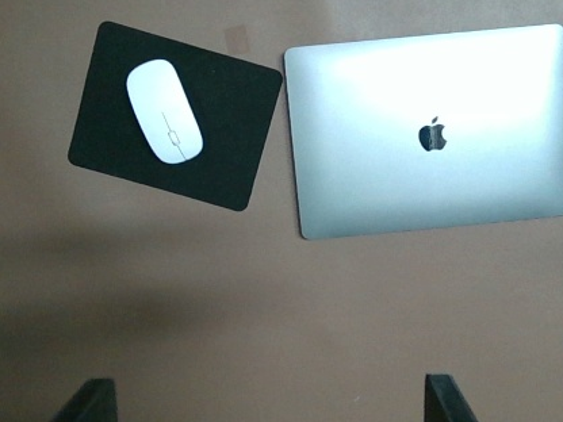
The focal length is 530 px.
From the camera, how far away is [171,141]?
56.5cm

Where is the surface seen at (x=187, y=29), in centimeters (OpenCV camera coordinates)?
(-10.1, -19.6, 56.1)

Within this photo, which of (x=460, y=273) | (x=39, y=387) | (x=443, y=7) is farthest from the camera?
(x=39, y=387)

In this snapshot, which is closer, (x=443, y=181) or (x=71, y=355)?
(x=443, y=181)

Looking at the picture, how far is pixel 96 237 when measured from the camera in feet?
1.983

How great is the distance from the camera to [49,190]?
1.959 ft

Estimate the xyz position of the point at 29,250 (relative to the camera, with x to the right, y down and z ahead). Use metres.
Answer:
(-0.287, 0.045, 0.610)

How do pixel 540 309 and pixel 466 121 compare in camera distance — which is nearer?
pixel 466 121

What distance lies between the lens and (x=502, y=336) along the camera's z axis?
60.4cm

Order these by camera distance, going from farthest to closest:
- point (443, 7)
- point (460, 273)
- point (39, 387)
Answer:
point (39, 387), point (460, 273), point (443, 7)

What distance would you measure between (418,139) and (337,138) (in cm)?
8.9

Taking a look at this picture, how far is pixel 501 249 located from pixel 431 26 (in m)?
0.262

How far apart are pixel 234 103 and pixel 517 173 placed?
322mm

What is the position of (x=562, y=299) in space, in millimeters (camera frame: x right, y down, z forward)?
(325, 103, 594)

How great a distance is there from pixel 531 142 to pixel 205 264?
38.8 centimetres

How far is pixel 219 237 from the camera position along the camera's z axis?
59.9 centimetres

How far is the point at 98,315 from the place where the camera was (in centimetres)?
62.0

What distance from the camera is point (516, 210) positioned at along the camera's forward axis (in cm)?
57.5

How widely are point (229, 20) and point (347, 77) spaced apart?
0.140 meters

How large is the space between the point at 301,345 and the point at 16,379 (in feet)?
1.108

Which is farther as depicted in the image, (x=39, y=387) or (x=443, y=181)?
(x=39, y=387)

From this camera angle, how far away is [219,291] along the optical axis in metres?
0.609

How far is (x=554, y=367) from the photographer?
608 mm
